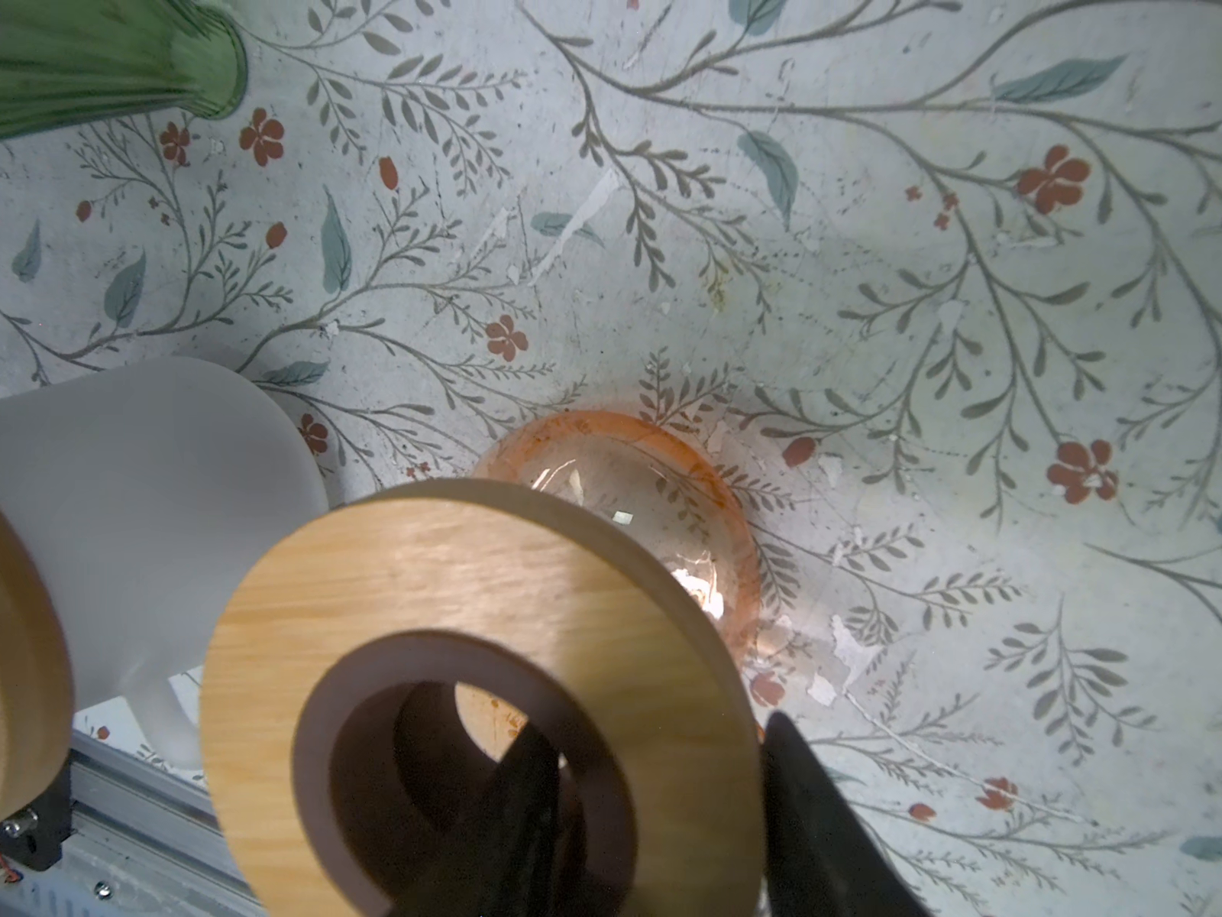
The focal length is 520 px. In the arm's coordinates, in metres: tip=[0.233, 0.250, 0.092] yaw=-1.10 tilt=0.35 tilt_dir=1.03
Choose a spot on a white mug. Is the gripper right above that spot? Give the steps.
White mug: pixel (134, 491)
Going straight down, the gripper lands at: (655, 741)
Error right in the image: about -0.142 m
Error up in the image: about 0.033 m
Image right, in the arm's axes = (cos(yaw), sin(yaw)) = (cos(-1.10), sin(-1.10)) = (0.454, -0.891)
Image up, in the arm's axes = (-sin(yaw), cos(yaw)) = (0.891, 0.454)
Move = error right * image right + error up * image up = -0.142 * (0.454, -0.891) + 0.033 * (0.891, 0.454) = (-0.035, 0.142) m
Goal = tip + move = (0.233, 0.250) + (-0.035, 0.142) = (0.198, 0.392) m
Distance to move = sqrt((-0.035)^2 + 0.142^2) = 0.146 m
Lined up (within 0.02 m)? 0.146 >= 0.02, so no
